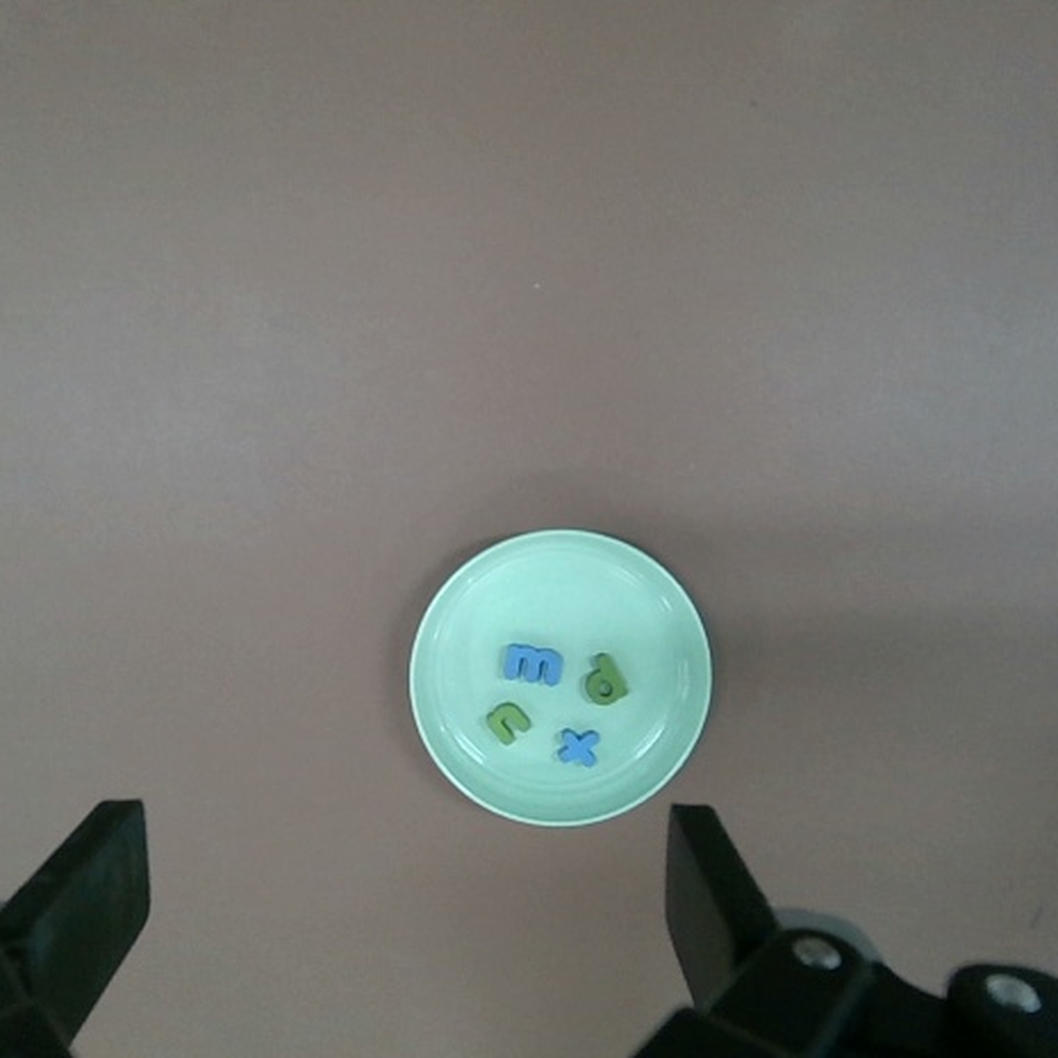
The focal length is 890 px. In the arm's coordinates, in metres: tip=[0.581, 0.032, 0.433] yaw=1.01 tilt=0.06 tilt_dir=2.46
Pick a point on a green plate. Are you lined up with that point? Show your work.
Green plate: at (465, 626)
Where the gripper would land: (444, 596)
Gap right in the picture ≈ 0.014 m
Gap up in the picture ≈ -0.023 m
Picture right, in the arm's axes = (cos(yaw), sin(yaw)) = (cos(1.01), sin(1.01)) = (0.532, 0.847)
Picture up, in the arm's axes = (-sin(yaw), cos(yaw)) = (-0.847, 0.532)
Move = gap right × picture right + gap up × picture up = 0.014 × (0.532, 0.847) + (-0.023) × (-0.847, 0.532) = (0.027, 0.000) m
Target = tip + move = (0.581, 0.032) + (0.027, 0.000) = (0.608, 0.032) m
Length of the move = √(0.027² + 0.000²) = 0.027 m
Lined up (within 0.02 m)? 0.027 ≥ 0.02, so no
